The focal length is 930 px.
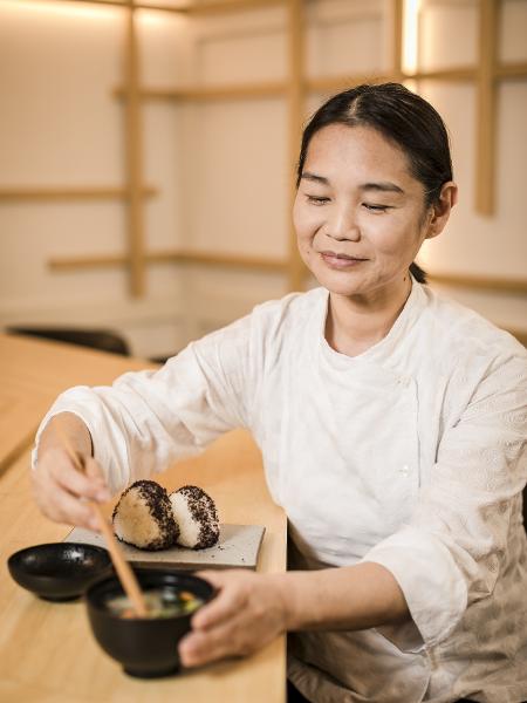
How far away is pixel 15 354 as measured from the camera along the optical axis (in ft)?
10.5

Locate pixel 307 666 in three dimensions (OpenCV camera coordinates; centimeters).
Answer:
(8, 57, 169)

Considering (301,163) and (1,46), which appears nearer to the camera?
(301,163)

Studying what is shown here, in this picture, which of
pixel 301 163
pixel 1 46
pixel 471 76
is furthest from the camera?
pixel 1 46

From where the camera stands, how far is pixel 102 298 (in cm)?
562

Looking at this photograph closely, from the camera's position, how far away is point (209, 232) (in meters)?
5.78

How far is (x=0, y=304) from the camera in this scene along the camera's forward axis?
5.20 m

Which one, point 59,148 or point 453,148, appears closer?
point 453,148

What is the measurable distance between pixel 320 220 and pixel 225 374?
398mm

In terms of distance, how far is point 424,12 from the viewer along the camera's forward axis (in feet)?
14.5

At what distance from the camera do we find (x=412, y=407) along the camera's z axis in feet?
5.31

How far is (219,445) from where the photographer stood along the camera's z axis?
7.09 feet

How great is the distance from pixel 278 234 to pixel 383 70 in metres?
1.15

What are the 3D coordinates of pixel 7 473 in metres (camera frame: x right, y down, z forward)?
(-0.53, 0.26, 1.94)

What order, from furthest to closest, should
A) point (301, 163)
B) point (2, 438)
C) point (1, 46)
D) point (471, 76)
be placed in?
point (1, 46) > point (471, 76) > point (2, 438) > point (301, 163)

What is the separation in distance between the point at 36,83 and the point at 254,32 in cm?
125

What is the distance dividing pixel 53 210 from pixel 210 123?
1096 mm

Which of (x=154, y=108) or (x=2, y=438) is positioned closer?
(x=2, y=438)

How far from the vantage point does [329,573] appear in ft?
4.10

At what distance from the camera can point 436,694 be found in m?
1.56

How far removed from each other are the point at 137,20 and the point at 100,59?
0.37 metres

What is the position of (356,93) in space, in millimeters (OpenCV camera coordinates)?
(161, -447, 1609)

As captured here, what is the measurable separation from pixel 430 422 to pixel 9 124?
161 inches
